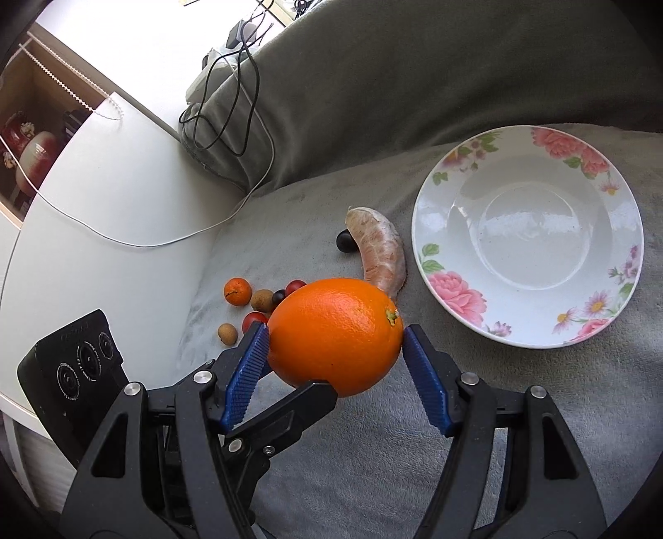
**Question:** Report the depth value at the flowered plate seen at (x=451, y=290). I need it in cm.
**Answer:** 14.6 cm

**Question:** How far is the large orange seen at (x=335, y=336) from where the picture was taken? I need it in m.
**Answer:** 0.105 m

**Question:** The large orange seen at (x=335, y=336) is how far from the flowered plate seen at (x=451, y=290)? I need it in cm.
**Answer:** 8.4 cm

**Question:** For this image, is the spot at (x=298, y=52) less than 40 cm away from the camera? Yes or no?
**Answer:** yes

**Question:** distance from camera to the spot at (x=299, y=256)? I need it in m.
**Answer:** 0.293 m

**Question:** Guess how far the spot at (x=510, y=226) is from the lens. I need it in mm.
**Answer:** 156 mm

